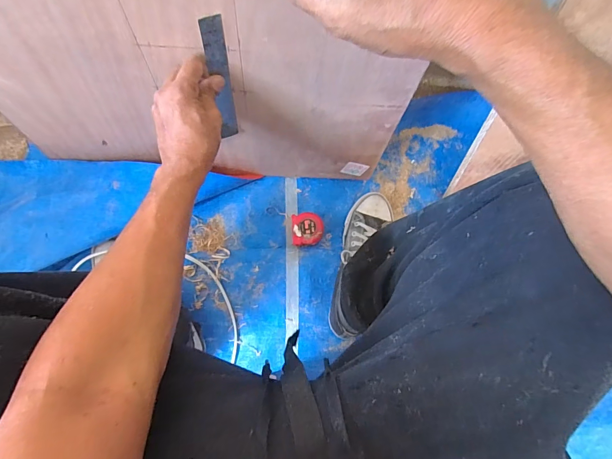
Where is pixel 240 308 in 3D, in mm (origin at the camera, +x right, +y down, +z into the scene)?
(-126, 150, 670)

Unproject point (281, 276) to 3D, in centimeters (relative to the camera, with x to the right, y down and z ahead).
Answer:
(-4.7, 9.1, 68.3)

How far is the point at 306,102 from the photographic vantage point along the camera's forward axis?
0.49 meters

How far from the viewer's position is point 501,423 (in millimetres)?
283

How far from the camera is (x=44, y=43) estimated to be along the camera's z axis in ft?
1.34

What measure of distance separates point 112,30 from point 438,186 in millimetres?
624

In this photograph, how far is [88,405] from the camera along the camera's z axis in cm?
21.8

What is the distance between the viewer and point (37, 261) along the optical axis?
560 mm

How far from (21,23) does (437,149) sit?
0.70 m

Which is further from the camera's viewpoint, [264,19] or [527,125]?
[264,19]

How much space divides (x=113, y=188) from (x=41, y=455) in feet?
1.60

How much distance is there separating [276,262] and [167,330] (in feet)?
1.28

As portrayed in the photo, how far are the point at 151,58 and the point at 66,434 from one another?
0.40 meters

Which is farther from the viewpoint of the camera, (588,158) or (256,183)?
(256,183)

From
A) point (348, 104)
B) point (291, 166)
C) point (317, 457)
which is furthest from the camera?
point (291, 166)

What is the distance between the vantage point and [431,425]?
273 mm

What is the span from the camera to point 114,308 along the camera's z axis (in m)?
0.27

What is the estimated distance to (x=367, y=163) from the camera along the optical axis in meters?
0.66

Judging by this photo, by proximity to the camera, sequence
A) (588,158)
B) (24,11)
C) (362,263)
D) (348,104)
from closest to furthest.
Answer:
(588,158)
(24,11)
(348,104)
(362,263)

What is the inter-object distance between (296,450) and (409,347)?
114mm

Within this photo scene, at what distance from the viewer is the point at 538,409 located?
0.929ft

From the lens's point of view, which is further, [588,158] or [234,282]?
[234,282]

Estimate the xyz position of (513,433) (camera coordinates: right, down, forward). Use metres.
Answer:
(0.171, 0.169, 0.290)
